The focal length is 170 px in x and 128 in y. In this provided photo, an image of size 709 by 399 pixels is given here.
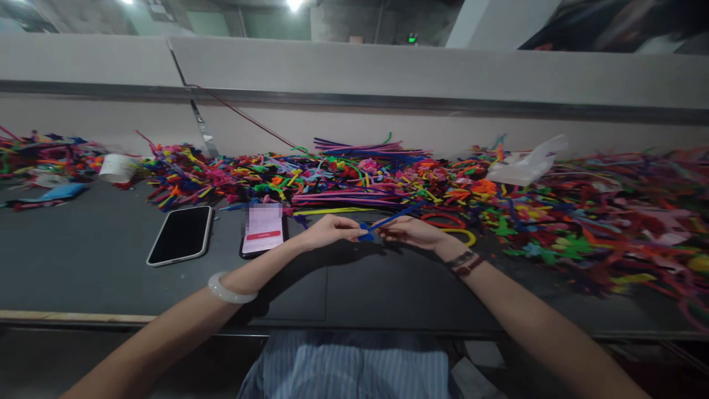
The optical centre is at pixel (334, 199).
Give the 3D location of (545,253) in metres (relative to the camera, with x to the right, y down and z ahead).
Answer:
(0.368, 0.125, 0.305)

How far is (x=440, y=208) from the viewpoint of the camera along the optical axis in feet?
1.437

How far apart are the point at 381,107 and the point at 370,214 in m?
0.448

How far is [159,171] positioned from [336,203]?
20.61 inches

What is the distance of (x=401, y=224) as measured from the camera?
0.992ft

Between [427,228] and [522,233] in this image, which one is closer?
[427,228]

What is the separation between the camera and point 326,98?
0.539 meters

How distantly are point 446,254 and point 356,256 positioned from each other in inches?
5.77

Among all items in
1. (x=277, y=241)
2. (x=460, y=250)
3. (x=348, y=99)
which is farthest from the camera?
(x=348, y=99)

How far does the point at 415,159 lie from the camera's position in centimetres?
55.5

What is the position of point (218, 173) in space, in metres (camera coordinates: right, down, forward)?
(-0.274, -0.081, 0.413)

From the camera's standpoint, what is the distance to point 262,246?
0.315 m

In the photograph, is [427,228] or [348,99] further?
[348,99]

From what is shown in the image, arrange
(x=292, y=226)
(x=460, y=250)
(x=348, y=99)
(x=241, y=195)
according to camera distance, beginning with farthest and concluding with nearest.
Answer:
1. (x=348, y=99)
2. (x=241, y=195)
3. (x=292, y=226)
4. (x=460, y=250)

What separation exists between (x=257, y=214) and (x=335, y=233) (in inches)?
8.28

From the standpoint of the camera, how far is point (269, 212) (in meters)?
0.391

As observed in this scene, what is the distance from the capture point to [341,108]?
0.565 m

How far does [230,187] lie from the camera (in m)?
0.459

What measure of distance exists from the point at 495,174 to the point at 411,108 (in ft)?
1.139

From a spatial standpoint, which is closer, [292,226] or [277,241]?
[277,241]

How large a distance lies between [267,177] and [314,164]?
6.37 inches

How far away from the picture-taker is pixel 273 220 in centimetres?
37.2

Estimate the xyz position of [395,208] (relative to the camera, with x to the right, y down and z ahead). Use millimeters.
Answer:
(149, 29, 428)
